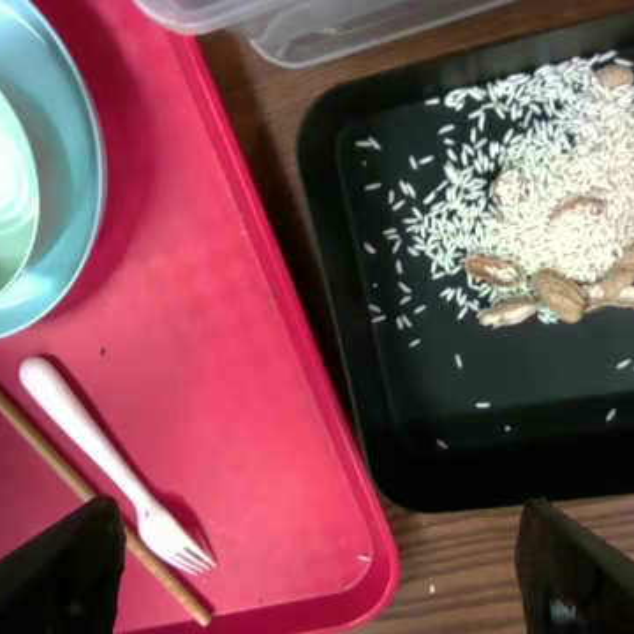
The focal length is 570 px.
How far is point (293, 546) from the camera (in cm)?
32.0
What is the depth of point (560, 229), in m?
0.24
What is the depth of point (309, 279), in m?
0.28
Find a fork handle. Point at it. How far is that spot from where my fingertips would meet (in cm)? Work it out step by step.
Where the fingertips would meet: pixel (317, 525), depth ≈ 9.5 cm
Fork handle: pixel (51, 393), depth ≈ 30.9 cm
Ahead = object depth − fingertip depth = 30.9 − 9.5 = 21.4 cm
Right of the fingertips ≈ -14.5 cm
Down from the fingertips ≈ 0.8 cm
Total distance = √(ahead² + right² + down²) = √(21.4² + (-14.5)² + 0.8²) = 25.9 cm
